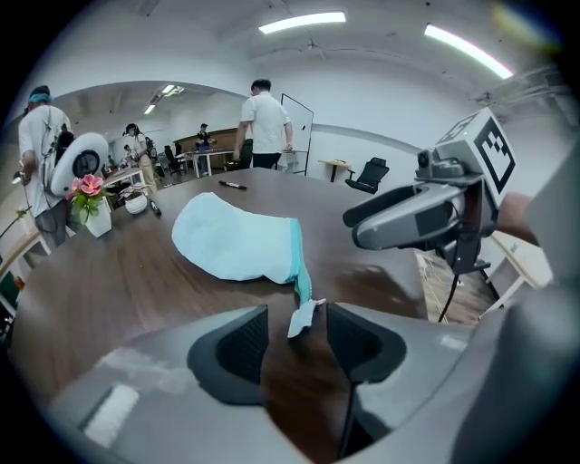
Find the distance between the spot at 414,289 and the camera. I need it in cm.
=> About 15 cm.
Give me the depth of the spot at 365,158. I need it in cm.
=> About 222 cm.
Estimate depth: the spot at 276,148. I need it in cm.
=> About 146 cm.
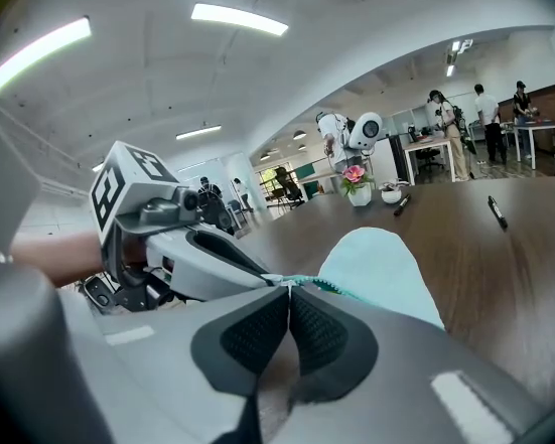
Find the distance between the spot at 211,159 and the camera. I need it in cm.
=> About 449 cm.
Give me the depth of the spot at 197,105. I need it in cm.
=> About 316 cm.
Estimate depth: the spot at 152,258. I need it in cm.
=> About 9 cm.
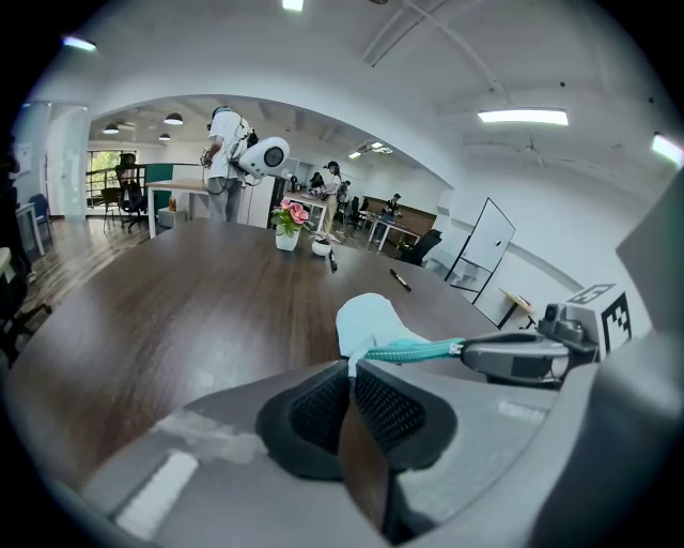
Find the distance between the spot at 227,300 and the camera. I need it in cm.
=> About 23 cm.
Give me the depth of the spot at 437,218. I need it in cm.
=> About 334 cm.
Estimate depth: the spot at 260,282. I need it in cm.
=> About 31 cm.
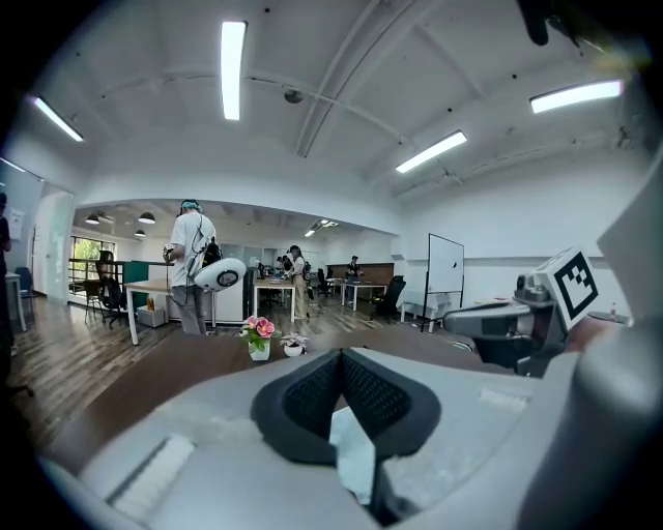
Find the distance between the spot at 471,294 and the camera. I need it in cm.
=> About 221 cm.
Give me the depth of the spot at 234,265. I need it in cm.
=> About 112 cm.
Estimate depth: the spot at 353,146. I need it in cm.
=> About 246 cm.
